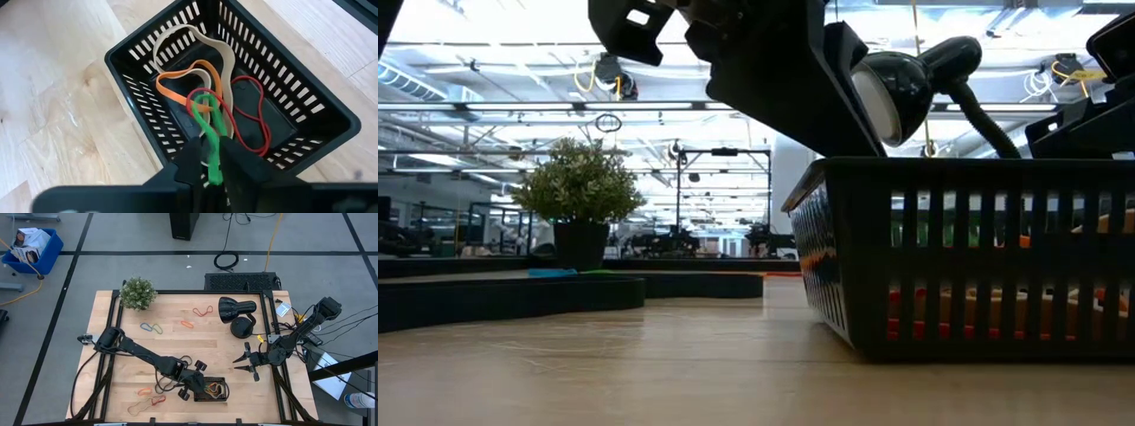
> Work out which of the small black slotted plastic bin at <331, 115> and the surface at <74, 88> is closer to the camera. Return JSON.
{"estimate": "small black slotted plastic bin at <331, 115>"}
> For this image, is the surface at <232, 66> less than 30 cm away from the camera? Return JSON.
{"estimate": true}
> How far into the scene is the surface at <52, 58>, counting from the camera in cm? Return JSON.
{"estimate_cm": 25.2}
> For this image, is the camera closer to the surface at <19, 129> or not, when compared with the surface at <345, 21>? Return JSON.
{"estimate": false}
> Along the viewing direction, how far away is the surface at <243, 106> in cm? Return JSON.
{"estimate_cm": 17.2}
